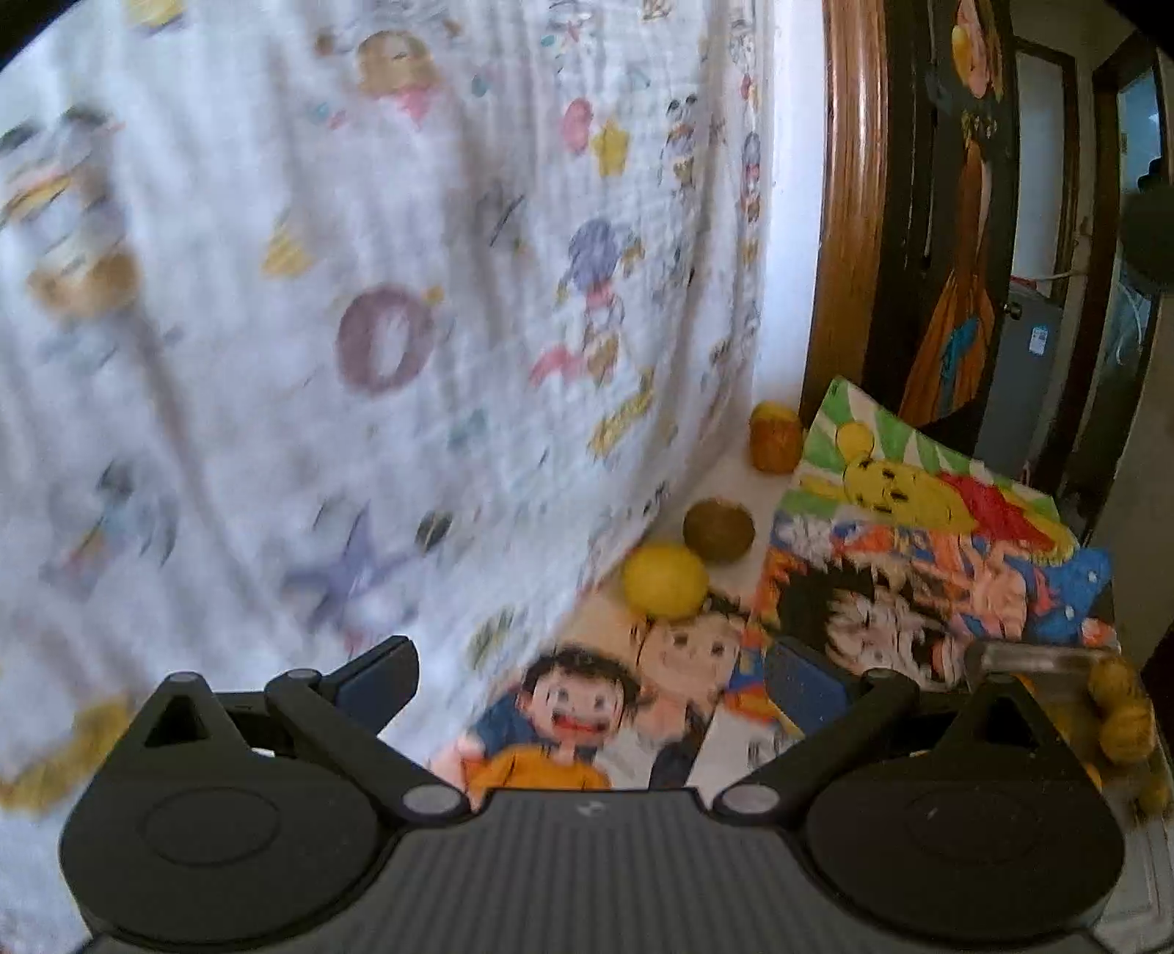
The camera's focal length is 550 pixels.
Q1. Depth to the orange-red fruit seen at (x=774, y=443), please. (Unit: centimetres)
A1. roughly 57.3 cm

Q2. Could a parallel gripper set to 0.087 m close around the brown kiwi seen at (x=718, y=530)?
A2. yes

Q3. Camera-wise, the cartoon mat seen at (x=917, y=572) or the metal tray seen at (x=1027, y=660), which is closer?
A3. the metal tray

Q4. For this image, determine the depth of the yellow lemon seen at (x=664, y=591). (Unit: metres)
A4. roughly 0.375 m

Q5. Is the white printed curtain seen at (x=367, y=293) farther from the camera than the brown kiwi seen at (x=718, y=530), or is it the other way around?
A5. the brown kiwi

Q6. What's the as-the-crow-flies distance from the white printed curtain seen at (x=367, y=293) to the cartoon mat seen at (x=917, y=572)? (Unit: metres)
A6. roughly 0.476 m

